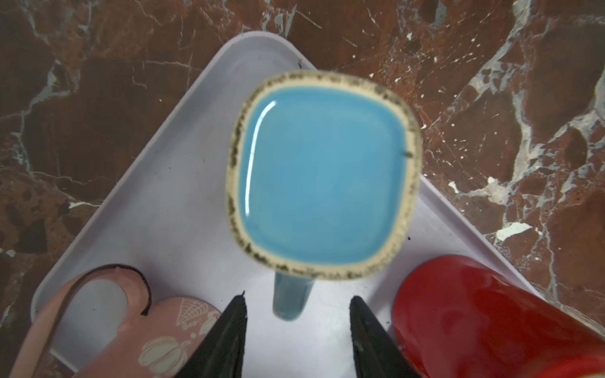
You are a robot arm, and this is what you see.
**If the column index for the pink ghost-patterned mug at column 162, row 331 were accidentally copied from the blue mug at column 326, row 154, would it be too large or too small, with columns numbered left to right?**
Too large

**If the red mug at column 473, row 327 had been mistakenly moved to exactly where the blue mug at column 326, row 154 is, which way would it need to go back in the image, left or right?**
Right

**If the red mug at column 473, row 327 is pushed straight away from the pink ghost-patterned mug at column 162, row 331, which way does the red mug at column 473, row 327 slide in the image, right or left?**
Right

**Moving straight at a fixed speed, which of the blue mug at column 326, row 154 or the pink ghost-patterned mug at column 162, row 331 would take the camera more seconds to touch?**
The pink ghost-patterned mug

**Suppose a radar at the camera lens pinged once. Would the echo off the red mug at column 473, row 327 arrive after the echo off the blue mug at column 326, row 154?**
Yes

